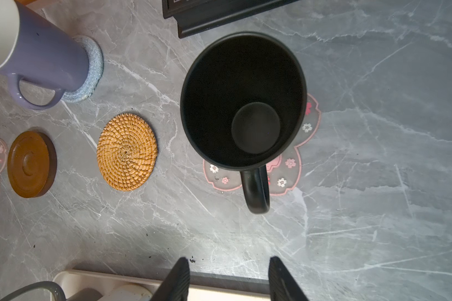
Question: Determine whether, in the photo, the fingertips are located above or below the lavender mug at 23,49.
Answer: below

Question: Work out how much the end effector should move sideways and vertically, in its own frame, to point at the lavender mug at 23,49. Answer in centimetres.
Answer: 24.1 cm left; 9.9 cm up

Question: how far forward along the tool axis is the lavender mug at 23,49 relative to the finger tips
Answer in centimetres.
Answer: 19.6 cm

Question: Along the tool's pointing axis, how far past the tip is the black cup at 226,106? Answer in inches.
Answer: 5.6 in

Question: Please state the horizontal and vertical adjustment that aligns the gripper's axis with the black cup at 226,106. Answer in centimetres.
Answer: 0.1 cm right; 4.6 cm up

